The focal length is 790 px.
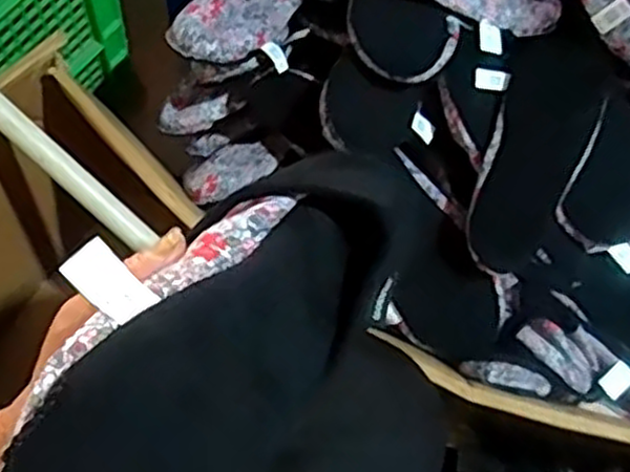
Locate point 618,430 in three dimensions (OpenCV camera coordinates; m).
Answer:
(0.230, 0.148, 0.611)

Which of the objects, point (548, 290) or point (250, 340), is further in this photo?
point (548, 290)

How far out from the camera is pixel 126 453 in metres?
0.29

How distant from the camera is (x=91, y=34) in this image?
0.85m

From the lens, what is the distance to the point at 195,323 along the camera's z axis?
1.075 ft

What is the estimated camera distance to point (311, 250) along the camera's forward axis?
1.276 ft

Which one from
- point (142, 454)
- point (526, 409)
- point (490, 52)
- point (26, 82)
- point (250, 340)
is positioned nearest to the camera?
point (142, 454)

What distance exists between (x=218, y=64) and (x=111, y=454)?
0.49 meters

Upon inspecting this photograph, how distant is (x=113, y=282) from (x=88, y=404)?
5.2 centimetres

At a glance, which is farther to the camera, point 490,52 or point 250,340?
point 490,52

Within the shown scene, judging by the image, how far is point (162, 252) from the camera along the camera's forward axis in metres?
0.35

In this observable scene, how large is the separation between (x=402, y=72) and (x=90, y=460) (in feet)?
1.73

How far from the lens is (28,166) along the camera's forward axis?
2.446 ft

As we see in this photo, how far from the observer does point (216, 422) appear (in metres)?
0.32

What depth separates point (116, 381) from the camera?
0.30 m

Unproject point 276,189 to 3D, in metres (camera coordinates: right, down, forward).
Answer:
(-0.019, -0.023, 0.395)

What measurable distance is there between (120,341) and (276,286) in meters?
0.08

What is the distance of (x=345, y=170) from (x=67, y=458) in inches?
7.99

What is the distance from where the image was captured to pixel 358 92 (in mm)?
765

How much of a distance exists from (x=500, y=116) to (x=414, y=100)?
0.09m

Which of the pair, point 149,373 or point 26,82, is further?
point 26,82

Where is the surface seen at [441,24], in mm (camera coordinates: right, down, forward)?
(121, -203, 761)

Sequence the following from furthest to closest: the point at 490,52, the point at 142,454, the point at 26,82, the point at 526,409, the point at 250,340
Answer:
1. the point at 490,52
2. the point at 26,82
3. the point at 526,409
4. the point at 250,340
5. the point at 142,454
